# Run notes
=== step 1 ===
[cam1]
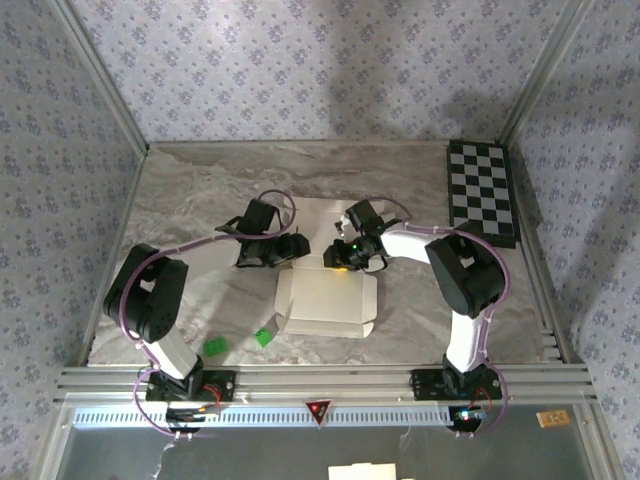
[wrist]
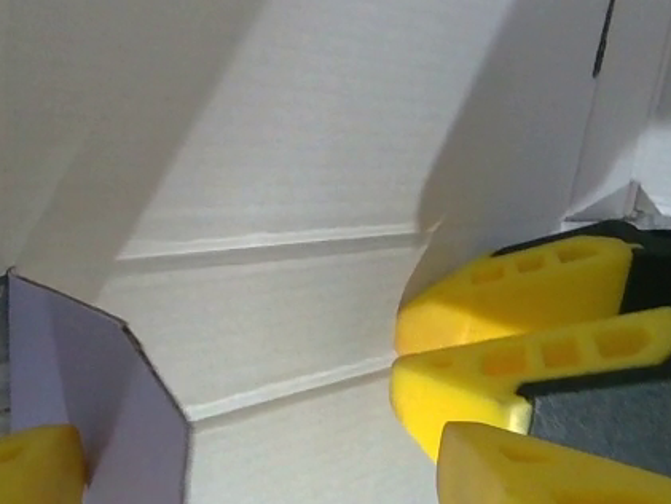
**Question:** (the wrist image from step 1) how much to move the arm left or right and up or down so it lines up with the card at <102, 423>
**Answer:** Left by 2.3 cm, then up by 0.7 cm

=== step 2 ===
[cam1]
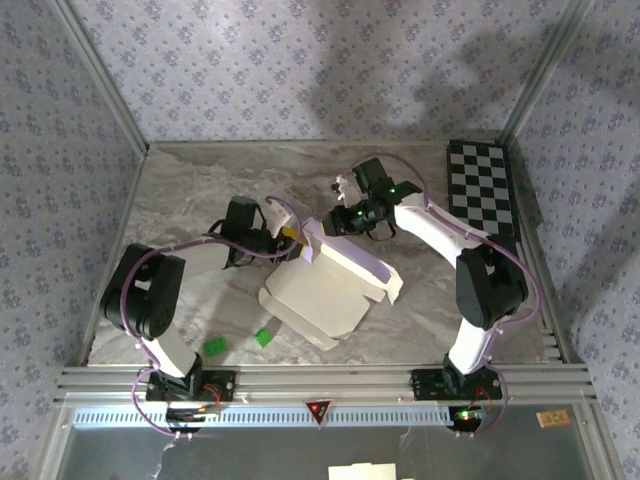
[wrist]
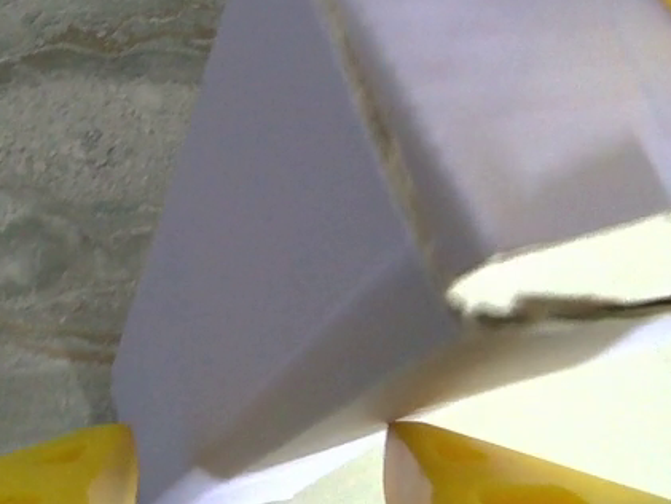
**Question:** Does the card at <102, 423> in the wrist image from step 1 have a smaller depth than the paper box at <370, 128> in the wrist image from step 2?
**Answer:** No

